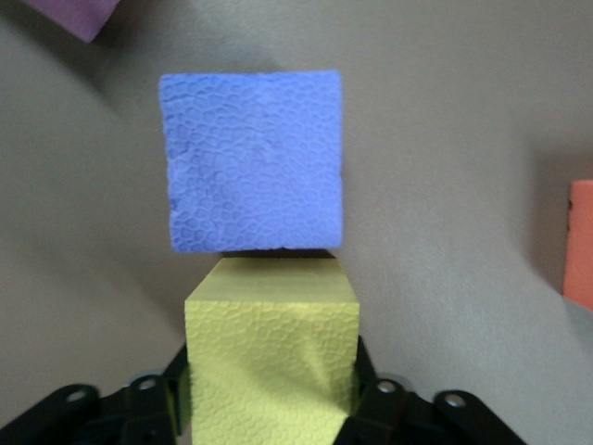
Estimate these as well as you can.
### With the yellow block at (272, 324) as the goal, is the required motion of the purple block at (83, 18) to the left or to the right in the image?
right

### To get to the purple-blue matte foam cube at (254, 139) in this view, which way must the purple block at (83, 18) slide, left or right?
right

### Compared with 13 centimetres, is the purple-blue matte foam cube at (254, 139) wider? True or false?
False

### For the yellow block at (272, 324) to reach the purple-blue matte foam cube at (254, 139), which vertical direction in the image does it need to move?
up

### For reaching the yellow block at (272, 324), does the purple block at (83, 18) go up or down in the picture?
down

